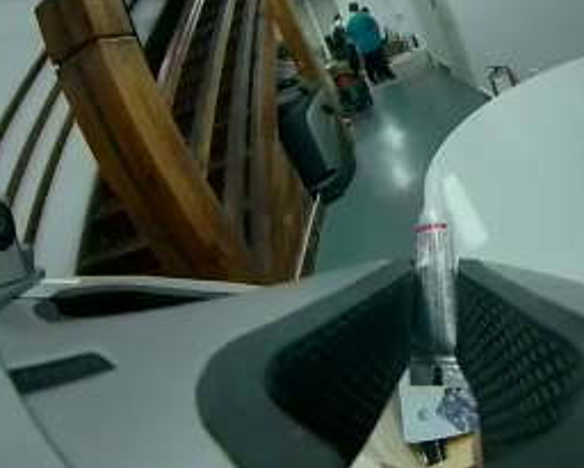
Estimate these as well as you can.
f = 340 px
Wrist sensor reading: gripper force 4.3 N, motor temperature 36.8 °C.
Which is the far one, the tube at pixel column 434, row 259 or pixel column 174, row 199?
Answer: pixel column 174, row 199
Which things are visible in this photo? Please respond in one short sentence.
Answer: The photo shows a gripper holding a clear tube, a white table, a wooden staircase, a dark bin and people in the background.
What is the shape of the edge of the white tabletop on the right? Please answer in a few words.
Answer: Curved and rounded
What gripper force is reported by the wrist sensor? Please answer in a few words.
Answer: 4.3 N
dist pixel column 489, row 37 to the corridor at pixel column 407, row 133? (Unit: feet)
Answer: roughly 3.9 feet
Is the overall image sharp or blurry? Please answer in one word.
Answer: Blurry
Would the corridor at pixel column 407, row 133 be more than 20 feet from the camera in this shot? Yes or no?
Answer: no
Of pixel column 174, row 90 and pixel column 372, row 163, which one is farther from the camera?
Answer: pixel column 372, row 163
